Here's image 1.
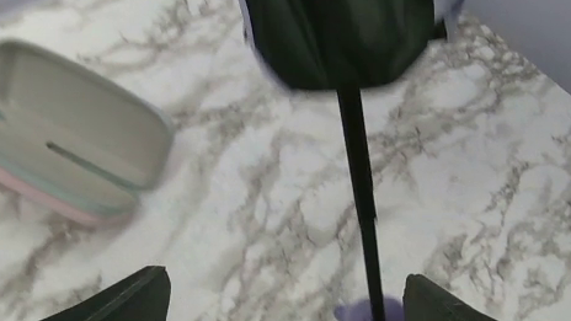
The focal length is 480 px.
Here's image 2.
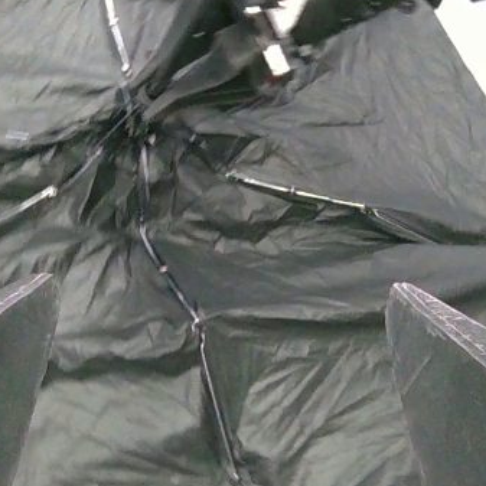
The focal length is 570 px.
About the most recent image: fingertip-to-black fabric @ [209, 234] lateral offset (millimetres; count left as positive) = +22
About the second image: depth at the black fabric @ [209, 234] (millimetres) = 522
